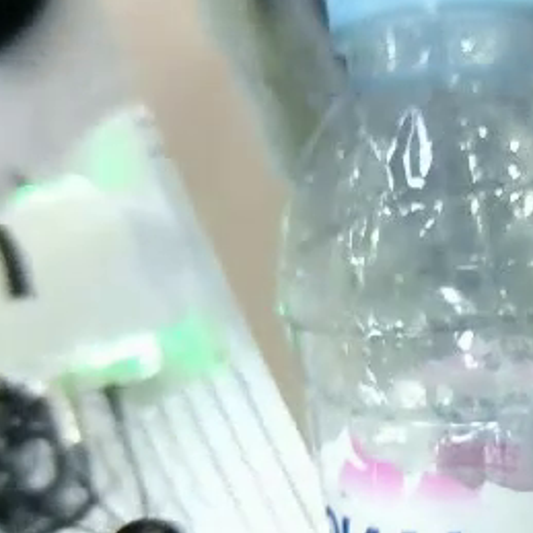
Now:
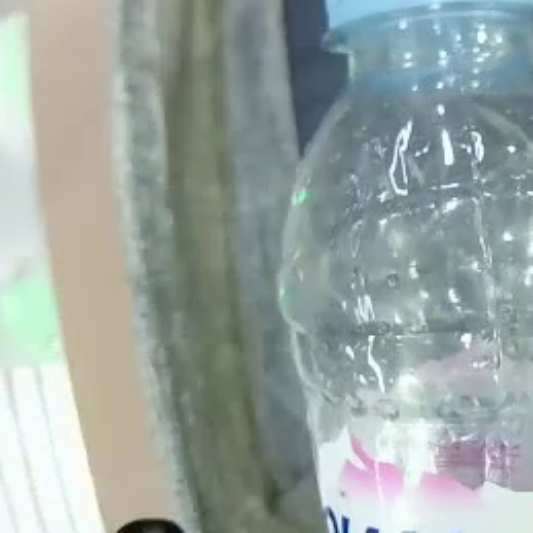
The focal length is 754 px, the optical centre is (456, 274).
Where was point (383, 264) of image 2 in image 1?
moved
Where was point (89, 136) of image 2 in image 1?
[219, 164]
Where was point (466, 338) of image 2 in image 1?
moved
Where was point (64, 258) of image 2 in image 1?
[223, 253]
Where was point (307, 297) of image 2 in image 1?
moved
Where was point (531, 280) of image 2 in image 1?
moved
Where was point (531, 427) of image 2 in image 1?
moved
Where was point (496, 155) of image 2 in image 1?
moved
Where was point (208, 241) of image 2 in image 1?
hidden
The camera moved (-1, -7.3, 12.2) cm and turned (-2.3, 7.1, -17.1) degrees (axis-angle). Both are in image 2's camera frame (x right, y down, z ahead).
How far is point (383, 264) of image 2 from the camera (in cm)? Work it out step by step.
Same point in image 1: it moved, so can't triangulate
Depth ≈ 9.3 cm
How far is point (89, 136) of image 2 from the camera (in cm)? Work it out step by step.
Same point in image 1: (219, 164)
Lens distortion: too large to triangulate
Depth ≈ 30.1 cm
